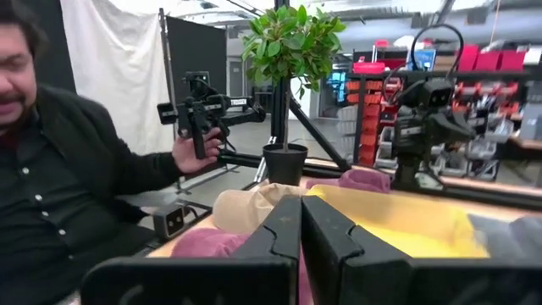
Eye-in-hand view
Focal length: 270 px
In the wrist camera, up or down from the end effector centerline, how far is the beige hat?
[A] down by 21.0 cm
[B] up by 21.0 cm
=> A
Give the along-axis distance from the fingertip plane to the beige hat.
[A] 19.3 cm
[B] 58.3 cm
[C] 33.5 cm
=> C
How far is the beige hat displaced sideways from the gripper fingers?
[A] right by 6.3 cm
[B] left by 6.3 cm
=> B
